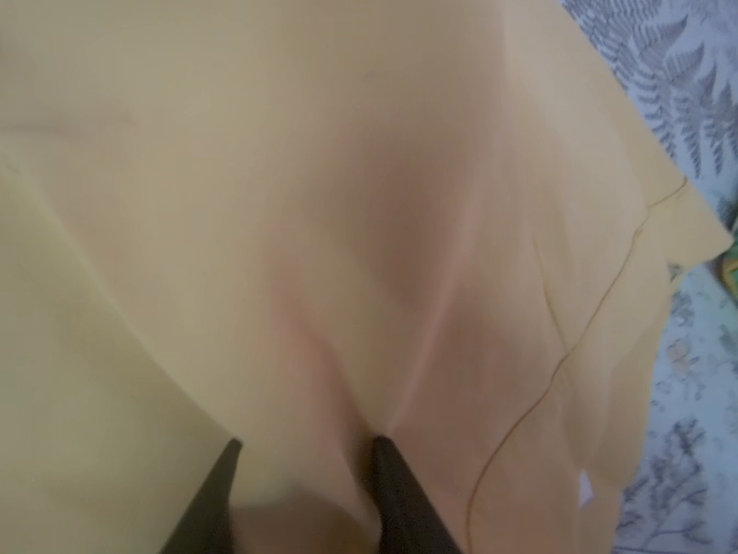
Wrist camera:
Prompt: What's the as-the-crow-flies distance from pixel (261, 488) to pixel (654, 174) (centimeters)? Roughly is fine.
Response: 23 centimeters or so.

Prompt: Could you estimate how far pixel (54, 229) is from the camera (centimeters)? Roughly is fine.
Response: The camera is 8 centimeters from pixel (54, 229).

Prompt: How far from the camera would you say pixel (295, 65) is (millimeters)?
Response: Roughly 107 millimeters from the viewpoint.

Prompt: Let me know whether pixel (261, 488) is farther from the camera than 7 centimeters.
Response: Yes.

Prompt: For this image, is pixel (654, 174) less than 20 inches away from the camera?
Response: Yes.

